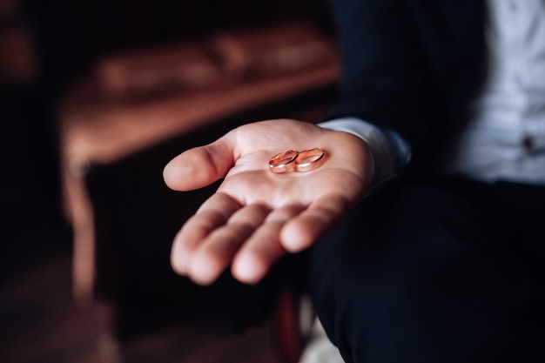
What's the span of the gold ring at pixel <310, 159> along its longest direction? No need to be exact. At full length, the gold ring at pixel <310, 159> measures close to 2 cm.
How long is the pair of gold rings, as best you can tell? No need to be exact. Measured end to end, the pair of gold rings is approximately 4 cm.
